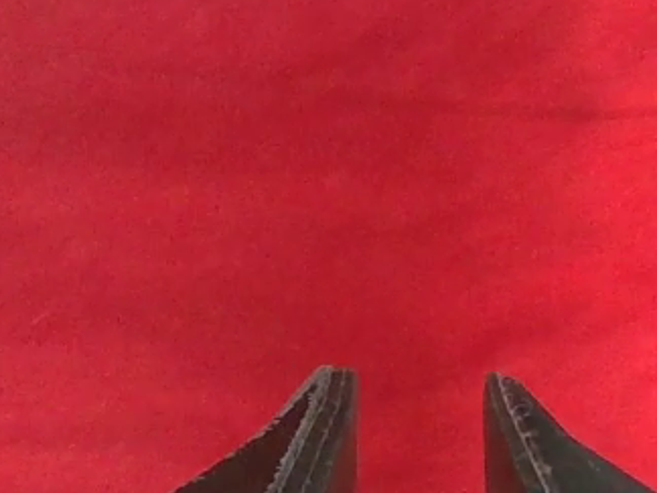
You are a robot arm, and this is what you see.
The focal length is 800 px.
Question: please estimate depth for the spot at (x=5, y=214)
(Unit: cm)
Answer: The depth is 21.1 centimeters.

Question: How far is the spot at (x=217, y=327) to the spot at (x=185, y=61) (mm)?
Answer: Looks like 64 millimeters.

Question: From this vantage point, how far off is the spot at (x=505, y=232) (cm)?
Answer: Approximately 18.7 centimeters.

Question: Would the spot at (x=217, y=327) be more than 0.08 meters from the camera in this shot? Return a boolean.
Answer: true

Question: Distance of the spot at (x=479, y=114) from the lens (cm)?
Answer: About 18.8 centimeters from the camera.

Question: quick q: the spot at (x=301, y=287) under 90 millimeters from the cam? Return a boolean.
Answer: false

